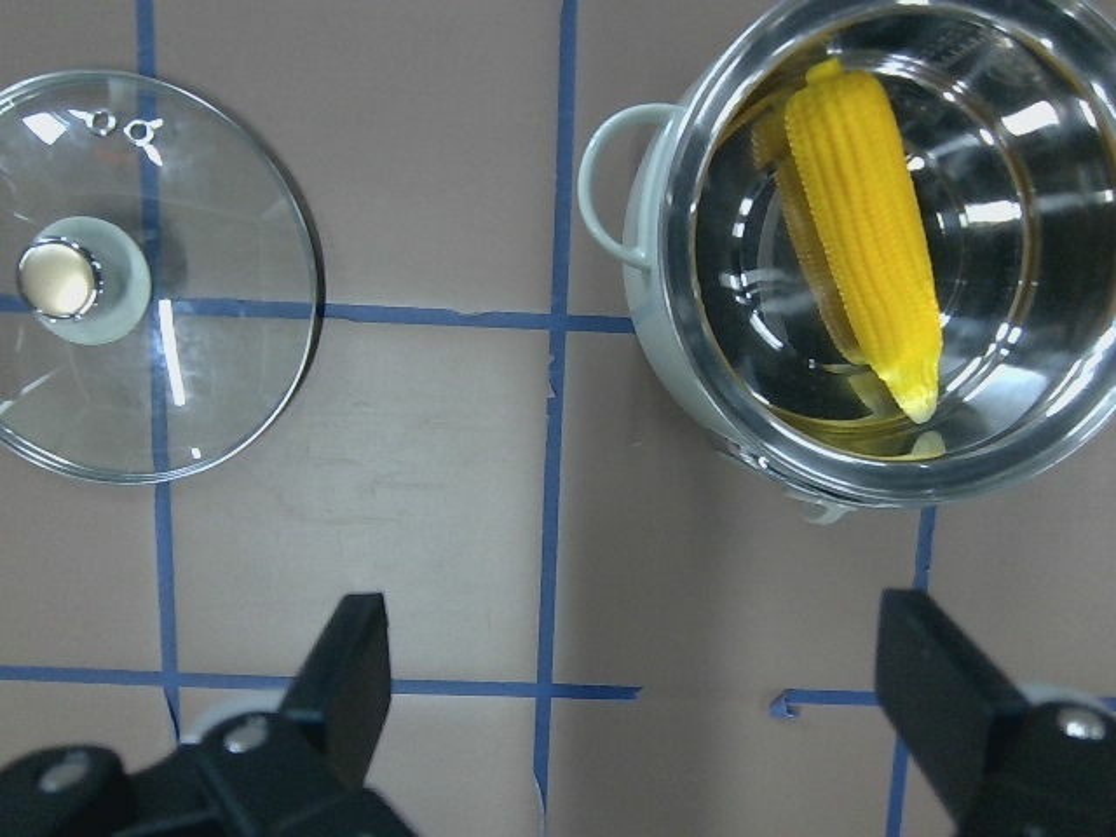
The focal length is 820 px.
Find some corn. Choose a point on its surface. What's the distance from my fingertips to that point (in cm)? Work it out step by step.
Where the fingertips would meet: pixel (630, 613), depth ≈ 15.9 cm
Corn: pixel (850, 173), depth ≈ 38.3 cm
Forward = object depth - fingertip depth = 38.3 - 15.9 = 22.4 cm
Right of the fingertips ≈ 11.9 cm
Down from the fingertips ≈ -15.2 cm
Straight-line distance = √(forward² + right² + down²) = √(22.4² + 11.9² + (-15.2)²) = 29.6 cm
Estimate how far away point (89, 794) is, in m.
0.09
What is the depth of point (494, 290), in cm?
48.8
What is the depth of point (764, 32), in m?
0.34
